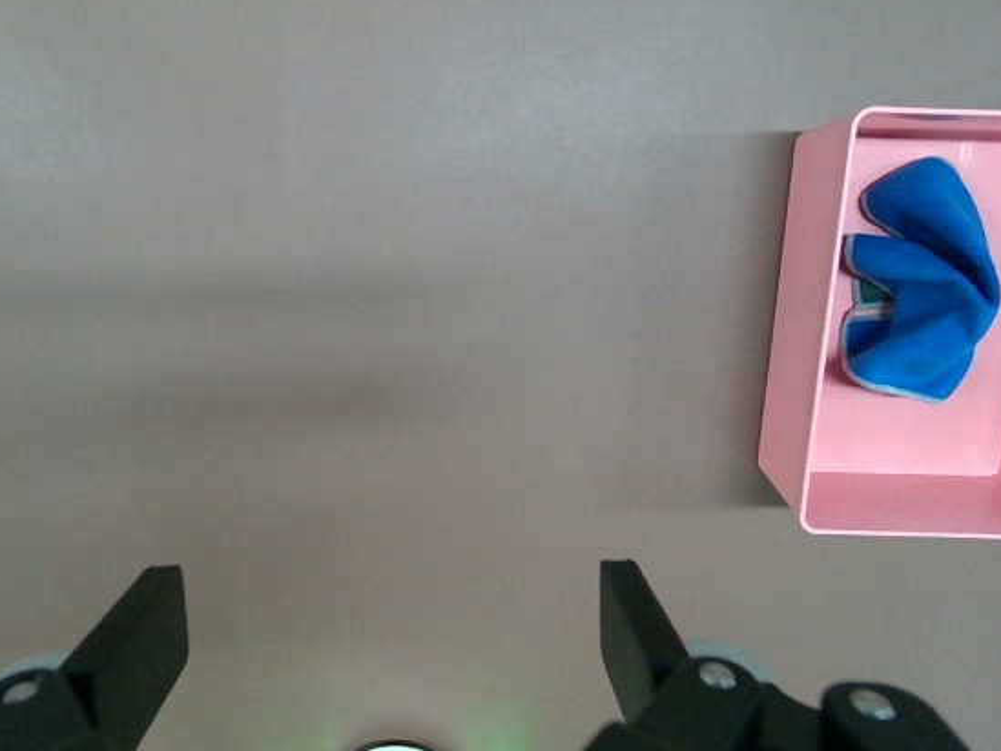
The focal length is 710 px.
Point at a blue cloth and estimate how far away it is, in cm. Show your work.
Pixel: (918, 321)
Endpoints: (917, 398), (926, 157)
Size in pixels = √((926 − 917)² + (398 − 157)²) = 241 px
Physical size ≈ 19.4 cm
Depth = focal length × physical size ÷ size in pixels = 710 × 19.4 ÷ 241 = 57.2 cm
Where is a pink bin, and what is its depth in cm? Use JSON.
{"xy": [868, 463], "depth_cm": 63.4}
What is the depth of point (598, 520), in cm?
65.1
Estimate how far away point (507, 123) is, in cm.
58.4
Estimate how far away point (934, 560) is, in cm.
65.3
